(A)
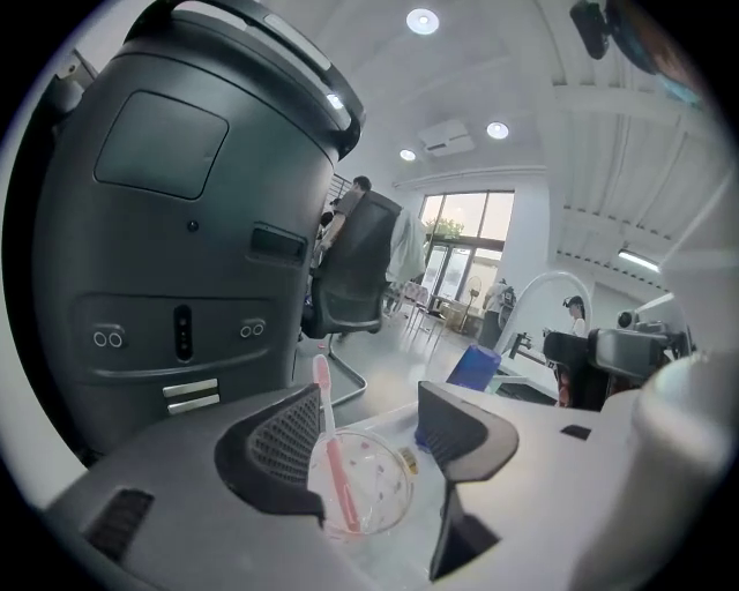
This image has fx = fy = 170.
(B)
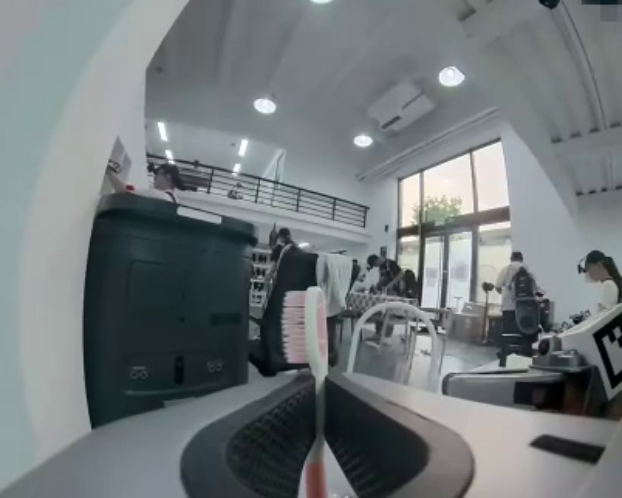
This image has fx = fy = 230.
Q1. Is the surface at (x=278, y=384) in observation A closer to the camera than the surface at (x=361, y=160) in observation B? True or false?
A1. True.

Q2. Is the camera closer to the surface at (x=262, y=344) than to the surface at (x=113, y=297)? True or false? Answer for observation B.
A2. False.

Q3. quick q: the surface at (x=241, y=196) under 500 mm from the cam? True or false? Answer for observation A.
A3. True.

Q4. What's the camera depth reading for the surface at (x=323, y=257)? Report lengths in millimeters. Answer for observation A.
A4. 653

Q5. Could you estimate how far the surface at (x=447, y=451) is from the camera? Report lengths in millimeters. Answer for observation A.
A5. 63

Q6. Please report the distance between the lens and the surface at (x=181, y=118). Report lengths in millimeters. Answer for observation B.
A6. 5307

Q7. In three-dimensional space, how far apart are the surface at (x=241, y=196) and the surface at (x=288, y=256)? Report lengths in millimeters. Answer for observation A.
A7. 134

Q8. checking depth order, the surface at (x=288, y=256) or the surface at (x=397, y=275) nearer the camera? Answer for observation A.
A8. surface at (x=288, y=256)

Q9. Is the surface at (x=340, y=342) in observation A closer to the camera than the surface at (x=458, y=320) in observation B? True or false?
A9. True.

